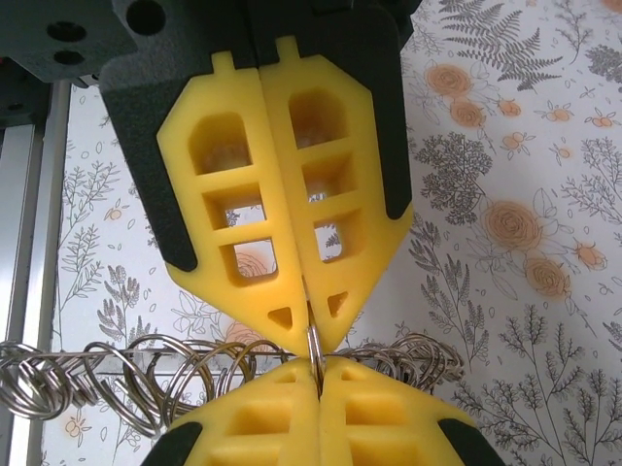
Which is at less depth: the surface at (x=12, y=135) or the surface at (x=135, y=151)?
The surface at (x=135, y=151)
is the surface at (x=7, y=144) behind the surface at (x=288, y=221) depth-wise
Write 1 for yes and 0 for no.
1
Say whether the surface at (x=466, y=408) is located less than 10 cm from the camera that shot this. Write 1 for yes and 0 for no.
0
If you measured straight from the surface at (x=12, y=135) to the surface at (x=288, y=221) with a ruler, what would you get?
32.4 cm
